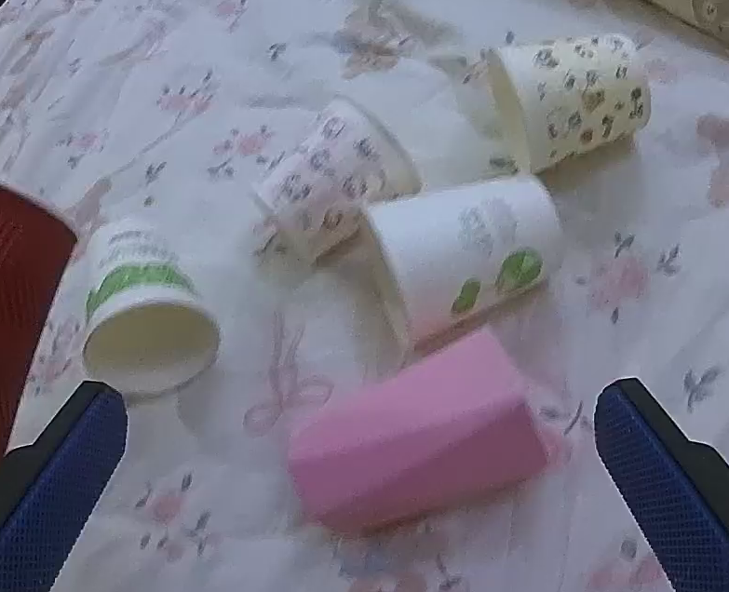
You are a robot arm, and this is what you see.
Seen from the camera, pixel (x=303, y=296) lies at a depth of 31.1 cm.
The Euclidean distance from the pink plastic tumbler seen at (x=416, y=456) to pixel (x=473, y=244) measures 9.1 cm.
In camera coordinates, pixel (x=69, y=357) has a depth of 33.4 cm.
From where the picture was taken, pixel (x=464, y=93) is about 33.9 cm away.
